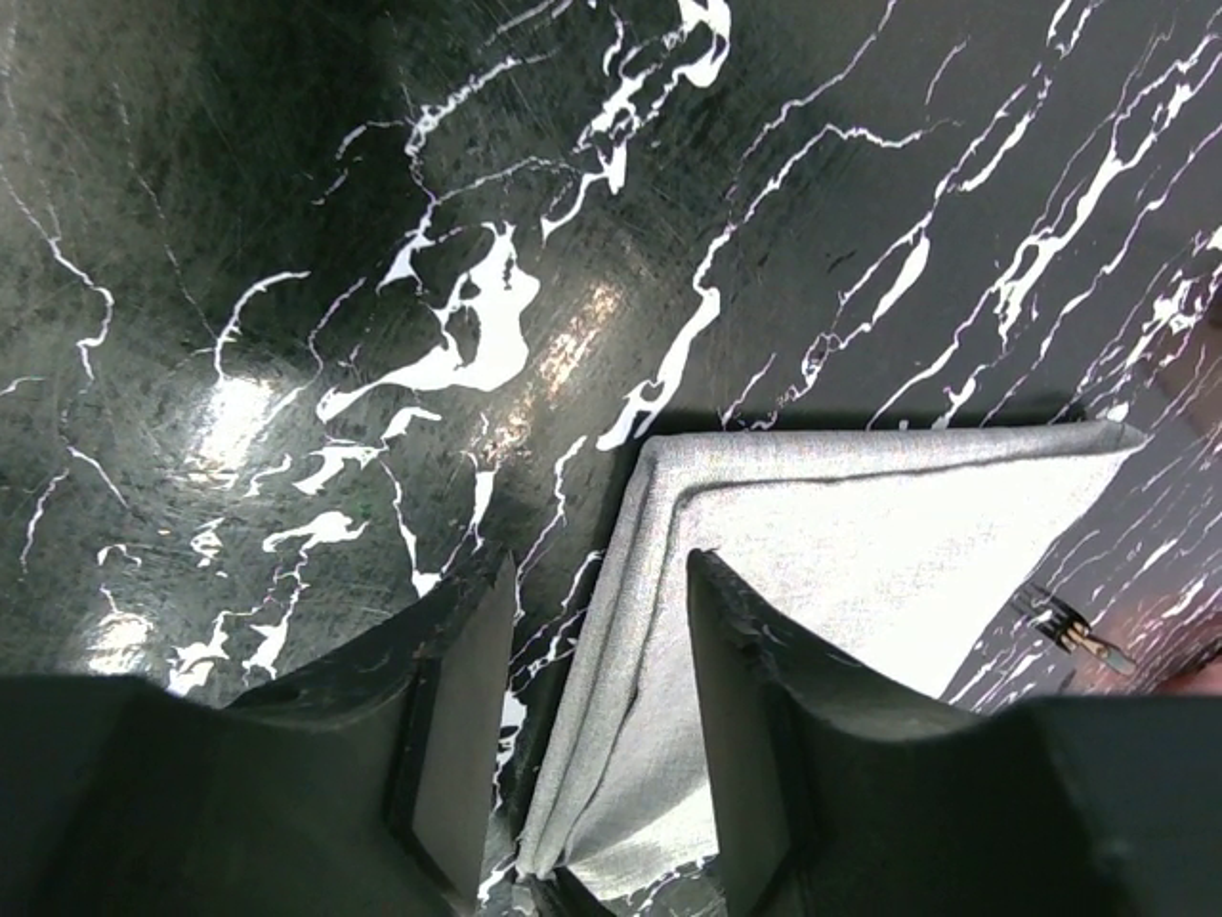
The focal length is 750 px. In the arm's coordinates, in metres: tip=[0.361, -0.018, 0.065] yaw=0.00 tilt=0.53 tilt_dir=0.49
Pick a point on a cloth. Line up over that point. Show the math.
Cloth: at (888, 539)
Spot straight below the gripper: (507, 429)
Offset right in the image: about 0.145 m
Offset up in the image: about -0.086 m
Image right, in the arm's axes = (cos(yaw), sin(yaw)) = (cos(0.00), sin(0.00)) = (1.000, 0.000)
Image up, in the arm's axes = (-sin(yaw), cos(yaw)) = (0.000, 1.000)
Move = offset right * image right + offset up * image up = 0.145 * (1.000, 0.000) + (-0.086) * (0.000, 1.000) = (0.145, -0.086) m
New position = tip + move = (0.361, -0.018) + (0.145, -0.086) = (0.506, -0.104) m
Distance to move = sqrt(0.145^2 + (-0.086)^2) = 0.169 m
Already lined up (within 0.02 m)? 0.169 >= 0.02, so no
